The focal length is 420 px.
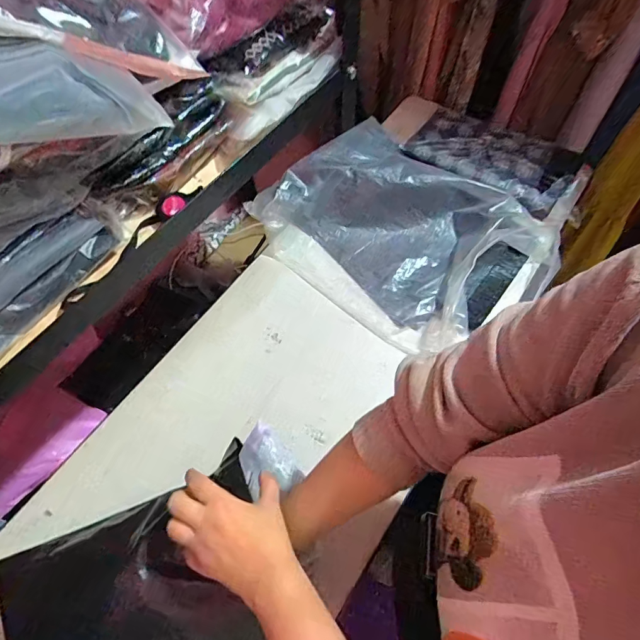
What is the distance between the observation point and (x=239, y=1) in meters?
0.58

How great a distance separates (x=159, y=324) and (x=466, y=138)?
2.952 feet

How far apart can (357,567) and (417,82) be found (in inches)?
47.26

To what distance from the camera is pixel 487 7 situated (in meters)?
0.83

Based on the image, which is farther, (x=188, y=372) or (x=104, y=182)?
(x=188, y=372)

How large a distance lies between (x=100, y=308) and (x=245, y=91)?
29.29 inches

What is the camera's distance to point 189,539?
406mm

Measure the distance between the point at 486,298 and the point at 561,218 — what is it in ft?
0.80

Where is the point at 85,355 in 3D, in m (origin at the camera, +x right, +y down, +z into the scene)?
(-0.589, 0.089, 1.062)

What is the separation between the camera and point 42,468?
886 millimetres

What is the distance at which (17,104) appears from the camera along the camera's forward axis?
37.7 cm

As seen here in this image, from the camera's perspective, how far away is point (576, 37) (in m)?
0.78

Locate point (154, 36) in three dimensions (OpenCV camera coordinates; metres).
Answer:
(-0.199, -0.342, 0.510)

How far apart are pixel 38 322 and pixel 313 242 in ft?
1.51

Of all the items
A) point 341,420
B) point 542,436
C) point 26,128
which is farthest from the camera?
point 341,420

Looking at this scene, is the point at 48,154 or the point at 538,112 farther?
the point at 538,112

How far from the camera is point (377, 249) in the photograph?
79.6cm

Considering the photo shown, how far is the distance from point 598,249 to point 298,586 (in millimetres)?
1007

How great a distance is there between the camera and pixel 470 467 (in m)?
0.32

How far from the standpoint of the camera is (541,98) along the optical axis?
0.97 metres

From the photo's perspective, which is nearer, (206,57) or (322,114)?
(206,57)

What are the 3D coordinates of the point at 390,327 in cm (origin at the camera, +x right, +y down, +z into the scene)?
(12.0, 1.3, 72.0)

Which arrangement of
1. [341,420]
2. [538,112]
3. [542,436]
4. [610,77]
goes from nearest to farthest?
[542,436]
[341,420]
[610,77]
[538,112]
